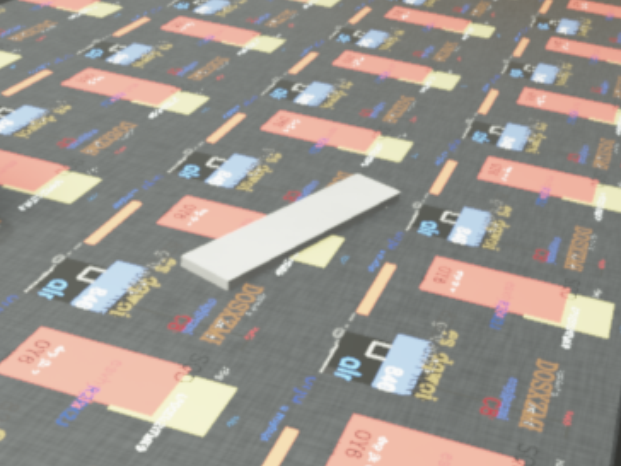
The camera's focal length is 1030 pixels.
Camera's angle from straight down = 61°
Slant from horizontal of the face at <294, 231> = 0°
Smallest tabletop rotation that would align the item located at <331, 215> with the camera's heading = 37°
